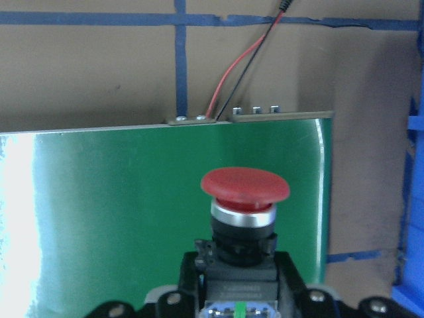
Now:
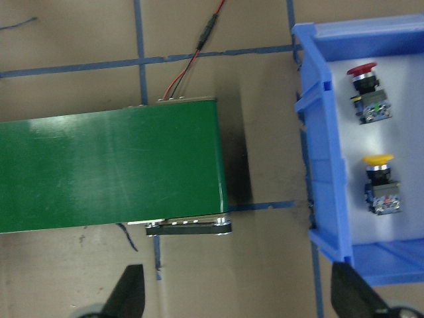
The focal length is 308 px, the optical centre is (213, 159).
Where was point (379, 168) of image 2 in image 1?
out of view
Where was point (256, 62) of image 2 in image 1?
[365, 45]
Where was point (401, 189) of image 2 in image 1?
out of view
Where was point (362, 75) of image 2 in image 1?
out of view
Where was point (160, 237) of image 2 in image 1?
hidden
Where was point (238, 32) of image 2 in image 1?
out of view
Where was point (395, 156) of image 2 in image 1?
out of view
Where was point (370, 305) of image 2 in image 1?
on the gripper
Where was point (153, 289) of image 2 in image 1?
out of view
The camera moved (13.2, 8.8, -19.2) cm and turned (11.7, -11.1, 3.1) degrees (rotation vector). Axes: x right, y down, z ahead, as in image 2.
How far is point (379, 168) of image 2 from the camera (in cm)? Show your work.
In image 1: out of view, so can't triangulate
Estimated depth ≈ 40.0 cm
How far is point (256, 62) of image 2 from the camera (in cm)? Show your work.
In image 1: (365, 45)
Lens distortion: small
With the camera's turn undone = (365, 45) rotated by (-11.7, 11.1, -3.1) degrees = (430, 93)
Disparity in x = 430 - 256 = 174 px
Pixels from centre = 430 - 213 = 217 px
Depth = (focal length · move right - pixels from centre · move ahead) / disparity = (308 · 13.2 - 217 · (-19.2)) / 174 = (4065.6 - (-4166.4)) / 174 = 8232 / 174 = 47.3 cm
